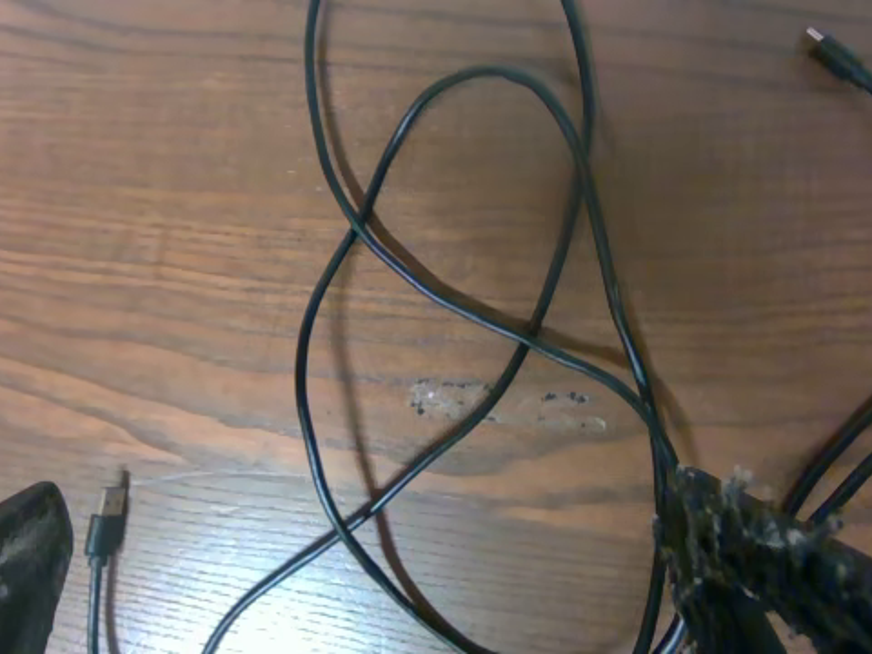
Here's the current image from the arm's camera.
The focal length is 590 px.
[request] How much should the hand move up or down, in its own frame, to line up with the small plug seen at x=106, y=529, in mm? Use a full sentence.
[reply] In the tool frame, the vertical correction needed to align with the small plug seen at x=106, y=529 is 126 millimetres down.
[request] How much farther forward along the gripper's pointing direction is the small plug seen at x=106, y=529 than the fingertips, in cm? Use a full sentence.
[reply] The gripper's remaining advance to be level with the small plug seen at x=106, y=529 is 13.4 centimetres.
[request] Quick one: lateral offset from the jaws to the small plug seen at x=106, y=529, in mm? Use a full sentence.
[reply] Taken left-right from the claw, the small plug seen at x=106, y=529 is located 113 millimetres left.
